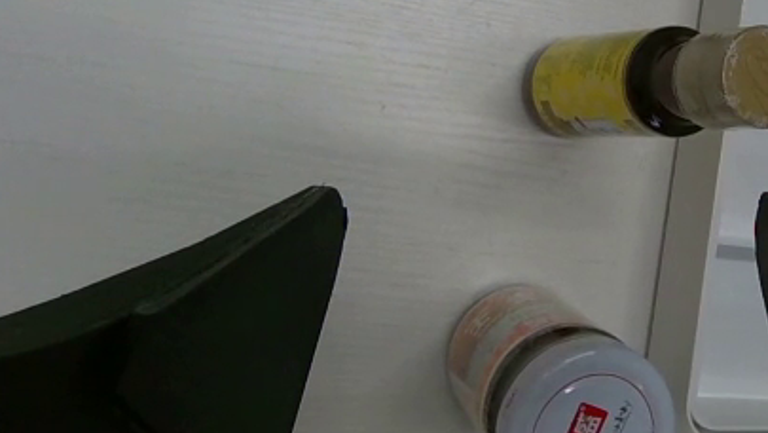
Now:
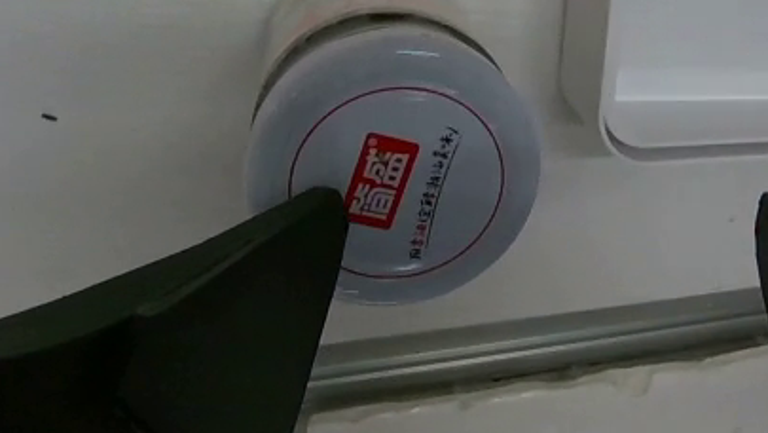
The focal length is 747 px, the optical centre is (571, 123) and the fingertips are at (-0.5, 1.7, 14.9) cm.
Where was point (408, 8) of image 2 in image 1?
[584, 323]
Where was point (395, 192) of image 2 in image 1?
out of view
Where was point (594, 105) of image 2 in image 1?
[684, 397]
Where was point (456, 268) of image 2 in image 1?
out of view
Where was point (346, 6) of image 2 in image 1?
[548, 321]
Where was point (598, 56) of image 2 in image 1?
[685, 360]
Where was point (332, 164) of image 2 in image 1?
[558, 424]
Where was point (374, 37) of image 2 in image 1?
[577, 341]
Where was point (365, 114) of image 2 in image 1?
[578, 392]
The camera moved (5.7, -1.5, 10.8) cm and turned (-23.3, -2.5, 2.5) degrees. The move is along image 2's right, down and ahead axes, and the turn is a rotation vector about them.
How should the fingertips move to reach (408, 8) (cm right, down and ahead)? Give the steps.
In image 1: (584, 323)
Lens distortion: small
Without the rotation = (584, 323) rotated by (23.3, 2.5, -2.5) degrees = (618, 13)
Shift in x = 618 - 408 = 210 px
Pixels from centre = 618 - 571 = 47 px
Depth = (focal length * move right - pixels from centre * move ahead) / shift = (747 * 5.7 - 47 * 10.8) / 210 = (4257.9 - 507.6) / 210 = 3750.3 / 210 = 17.9 cm
Right of the camera = (x - centre x) * depth / focal length = (408 - 571) * 17.9 / 747 = -3.9 cm
Down from the camera = (y - centre y) * depth / focal length = (8 - 123) * 17.9 / 747 = -2.8 cm
From the fingertips = (right, down, depth) - fingertips = (-3.9, -2.8, 17.9) - (-0.5, 1.7, 14.9) = (-3.4, -4.5, 3.0) cm
Between the fingers? no
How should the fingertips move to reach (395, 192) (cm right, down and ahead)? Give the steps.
In image 1: out of view, so can't triangulate
Depth by eye ≈ 15.7 cm
Right of the camera = (x - centre x) * depth / focal length = (395 - 571) * 15.7 / 747 = -3.7 cm
Down from the camera = (y - centre y) * depth / focal length = (192 - 123) * 15.7 / 747 = 1.5 cm
From the fingertips = (right, down, depth) - fingertips = (-3.7, 1.5, 15.7) - (-0.5, 1.7, 14.9) = (-3.2, -0.2, 0.8) cm
Between the fingers? maybe
